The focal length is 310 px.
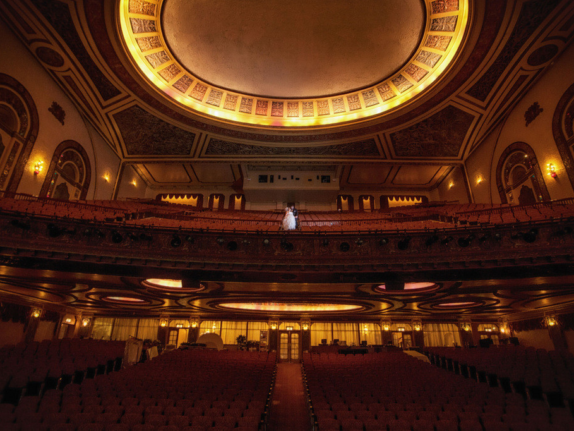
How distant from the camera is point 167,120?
14689 mm

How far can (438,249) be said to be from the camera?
845cm

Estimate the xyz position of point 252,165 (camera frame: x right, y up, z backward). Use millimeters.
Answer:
(-2001, 2930, -18288)

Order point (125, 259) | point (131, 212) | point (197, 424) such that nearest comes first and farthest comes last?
point (197, 424) < point (125, 259) < point (131, 212)

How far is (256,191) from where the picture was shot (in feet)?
60.2

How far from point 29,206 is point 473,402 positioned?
11890 millimetres

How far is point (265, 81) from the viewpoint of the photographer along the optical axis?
14.9 metres

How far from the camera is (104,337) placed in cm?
1697

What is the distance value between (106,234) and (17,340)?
30.1 feet

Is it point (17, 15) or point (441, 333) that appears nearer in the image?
point (17, 15)

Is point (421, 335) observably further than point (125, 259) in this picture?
Yes

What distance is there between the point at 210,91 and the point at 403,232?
38.0ft

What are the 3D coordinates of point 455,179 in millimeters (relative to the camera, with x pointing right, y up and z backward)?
(9577, 2037, -18097)

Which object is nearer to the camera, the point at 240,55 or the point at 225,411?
the point at 225,411

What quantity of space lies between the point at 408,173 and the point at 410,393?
47.9ft

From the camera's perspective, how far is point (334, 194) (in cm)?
1868

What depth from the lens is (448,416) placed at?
4.92 metres

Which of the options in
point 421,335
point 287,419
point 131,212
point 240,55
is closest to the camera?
point 287,419

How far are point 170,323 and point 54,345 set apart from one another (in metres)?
6.57

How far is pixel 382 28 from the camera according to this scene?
12151 mm

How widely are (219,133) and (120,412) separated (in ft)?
42.7

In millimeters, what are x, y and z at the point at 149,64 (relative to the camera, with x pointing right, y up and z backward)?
(-5778, 6316, -13067)

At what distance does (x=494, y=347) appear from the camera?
13.3 m
